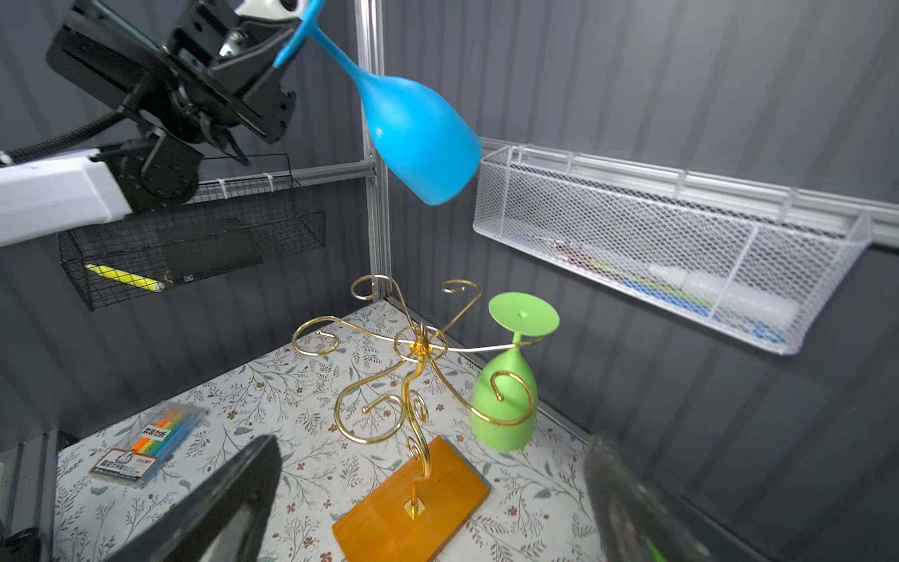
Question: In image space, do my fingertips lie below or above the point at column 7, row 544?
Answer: The fingertips appear above the point at column 7, row 544 in the camera image.

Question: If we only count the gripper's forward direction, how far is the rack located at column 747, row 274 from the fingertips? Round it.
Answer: 20 centimetres in the pointing direction.

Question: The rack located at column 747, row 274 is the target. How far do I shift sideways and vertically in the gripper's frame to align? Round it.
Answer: Shift 30 centimetres to the right and 5 centimetres down.

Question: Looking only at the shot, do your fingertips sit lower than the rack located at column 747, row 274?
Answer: Yes.

